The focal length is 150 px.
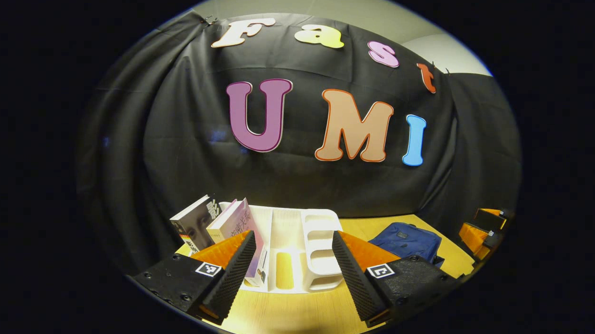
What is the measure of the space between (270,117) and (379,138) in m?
0.438

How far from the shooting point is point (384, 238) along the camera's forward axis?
0.432 m

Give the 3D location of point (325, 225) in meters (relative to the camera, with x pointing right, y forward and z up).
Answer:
(0.073, 0.360, -0.170)

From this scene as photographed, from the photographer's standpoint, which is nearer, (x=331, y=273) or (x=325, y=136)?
(x=331, y=273)

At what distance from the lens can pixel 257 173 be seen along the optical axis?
0.594m

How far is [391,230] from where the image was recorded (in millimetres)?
463

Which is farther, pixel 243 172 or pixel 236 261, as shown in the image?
pixel 243 172

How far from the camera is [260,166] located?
0.582 m

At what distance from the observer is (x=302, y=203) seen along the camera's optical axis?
2.150ft

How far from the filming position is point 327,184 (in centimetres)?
62.3

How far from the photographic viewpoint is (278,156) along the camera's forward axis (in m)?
0.568

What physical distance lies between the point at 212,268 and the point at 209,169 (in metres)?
0.594

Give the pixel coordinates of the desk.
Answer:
[296, 313]

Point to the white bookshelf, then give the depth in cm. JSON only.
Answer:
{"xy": [296, 251], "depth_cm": 42.5}

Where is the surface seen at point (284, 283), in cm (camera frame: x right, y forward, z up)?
(-3.5, 29.4, -35.4)

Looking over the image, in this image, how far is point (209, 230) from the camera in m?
0.198

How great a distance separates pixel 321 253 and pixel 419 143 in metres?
0.743

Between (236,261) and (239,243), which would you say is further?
(239,243)

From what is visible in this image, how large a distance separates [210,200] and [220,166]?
29.2cm
